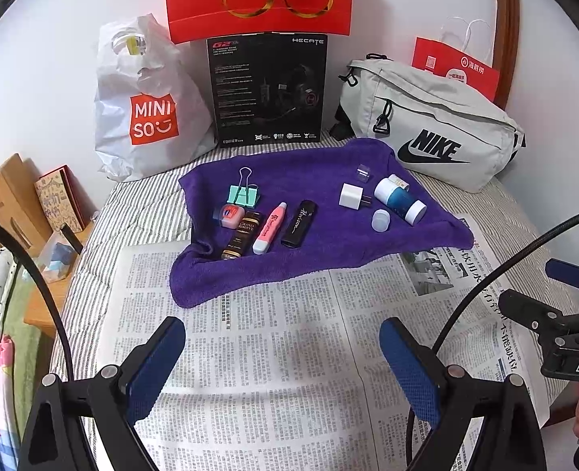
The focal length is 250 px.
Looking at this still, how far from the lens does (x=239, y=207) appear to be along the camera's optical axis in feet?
1.043

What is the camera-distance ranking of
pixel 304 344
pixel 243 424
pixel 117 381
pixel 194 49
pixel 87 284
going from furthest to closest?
pixel 194 49
pixel 87 284
pixel 304 344
pixel 243 424
pixel 117 381

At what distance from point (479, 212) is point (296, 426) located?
0.458 m

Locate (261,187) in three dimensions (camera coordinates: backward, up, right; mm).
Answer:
(-373, 73, -43)

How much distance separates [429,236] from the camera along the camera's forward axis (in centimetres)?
28.2

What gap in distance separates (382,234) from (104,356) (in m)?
0.342

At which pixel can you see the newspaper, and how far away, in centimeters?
(270, 373), 19.4 centimeters

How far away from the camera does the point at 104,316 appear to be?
8.83 inches

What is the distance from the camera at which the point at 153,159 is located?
14.97 inches

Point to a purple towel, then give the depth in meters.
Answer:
(326,252), 0.254 meters

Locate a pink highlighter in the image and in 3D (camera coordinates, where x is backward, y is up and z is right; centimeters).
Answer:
(269, 228), at (-29.8, 0.8, -2.4)

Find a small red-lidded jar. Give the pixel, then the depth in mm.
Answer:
(228, 214), 305 mm

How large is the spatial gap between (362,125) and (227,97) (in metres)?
0.258

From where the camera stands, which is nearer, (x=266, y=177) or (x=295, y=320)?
(x=295, y=320)

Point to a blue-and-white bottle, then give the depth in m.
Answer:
(399, 203), 0.315 m

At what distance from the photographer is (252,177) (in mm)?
384

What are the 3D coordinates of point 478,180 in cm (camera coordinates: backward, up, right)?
(-37.8, 11.6, 37.6)

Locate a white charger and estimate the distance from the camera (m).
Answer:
(350, 195), 0.327 m

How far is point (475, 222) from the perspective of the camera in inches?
12.81

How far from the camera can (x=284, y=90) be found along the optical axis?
1.321 ft

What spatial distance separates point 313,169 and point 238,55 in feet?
0.813

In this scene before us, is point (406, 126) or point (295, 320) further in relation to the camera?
point (406, 126)

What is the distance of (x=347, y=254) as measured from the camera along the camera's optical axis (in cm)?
26.2
